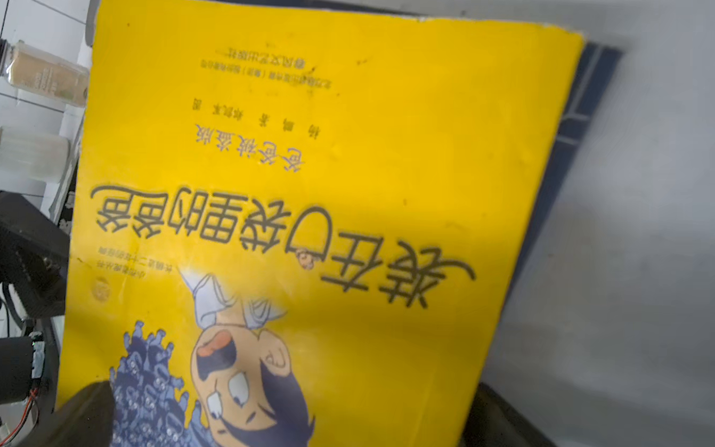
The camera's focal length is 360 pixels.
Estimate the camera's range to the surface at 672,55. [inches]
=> Roughly 3.6 in.
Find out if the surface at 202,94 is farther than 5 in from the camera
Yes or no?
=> No.
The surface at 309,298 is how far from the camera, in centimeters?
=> Roughly 9.5 cm.
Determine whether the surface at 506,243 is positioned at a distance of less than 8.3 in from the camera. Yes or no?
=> Yes.
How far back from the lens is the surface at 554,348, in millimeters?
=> Roughly 98 mm.
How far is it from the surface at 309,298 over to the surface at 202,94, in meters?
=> Roughly 0.064 m.
